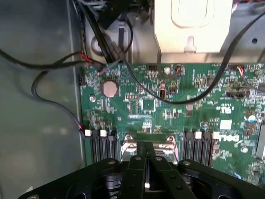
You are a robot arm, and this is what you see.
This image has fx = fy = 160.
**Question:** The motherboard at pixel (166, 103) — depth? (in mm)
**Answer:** Looks like 205 millimetres.

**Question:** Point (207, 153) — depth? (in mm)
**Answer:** Looks like 210 millimetres.

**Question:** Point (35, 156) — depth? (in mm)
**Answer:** Looks like 135 millimetres.

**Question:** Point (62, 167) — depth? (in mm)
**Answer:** Looks like 178 millimetres.

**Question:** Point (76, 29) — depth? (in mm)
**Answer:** Looks like 200 millimetres.

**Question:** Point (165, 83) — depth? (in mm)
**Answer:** Looks like 197 millimetres.

